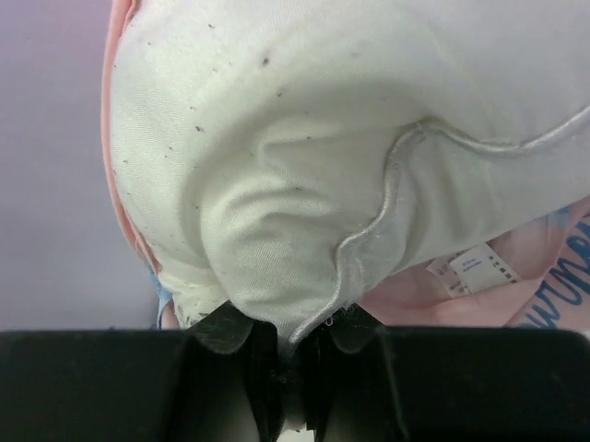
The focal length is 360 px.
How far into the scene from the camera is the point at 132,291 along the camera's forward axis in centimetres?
66.0

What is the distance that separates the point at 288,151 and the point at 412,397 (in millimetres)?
78

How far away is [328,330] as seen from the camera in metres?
0.080

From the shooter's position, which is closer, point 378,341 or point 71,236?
point 378,341

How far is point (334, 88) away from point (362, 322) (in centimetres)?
5.9

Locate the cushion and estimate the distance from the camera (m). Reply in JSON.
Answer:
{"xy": [304, 139], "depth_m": 0.099}

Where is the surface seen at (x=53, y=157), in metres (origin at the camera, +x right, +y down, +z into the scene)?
(-0.338, -0.089, 0.506)

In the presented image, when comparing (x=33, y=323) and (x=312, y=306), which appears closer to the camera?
(x=312, y=306)

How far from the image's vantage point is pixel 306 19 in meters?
0.092

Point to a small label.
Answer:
(475,268)

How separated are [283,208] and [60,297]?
24.82 inches

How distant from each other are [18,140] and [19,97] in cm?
5.6

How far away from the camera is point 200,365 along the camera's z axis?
0.034m

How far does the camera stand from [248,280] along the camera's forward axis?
10.1 centimetres

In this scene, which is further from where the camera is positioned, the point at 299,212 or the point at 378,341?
the point at 299,212

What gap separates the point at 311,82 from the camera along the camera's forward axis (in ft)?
0.305

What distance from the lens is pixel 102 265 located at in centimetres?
60.9

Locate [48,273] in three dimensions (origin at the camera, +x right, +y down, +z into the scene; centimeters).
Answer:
(-38.2, 8.1, 56.1)

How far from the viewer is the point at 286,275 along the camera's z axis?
9.9cm
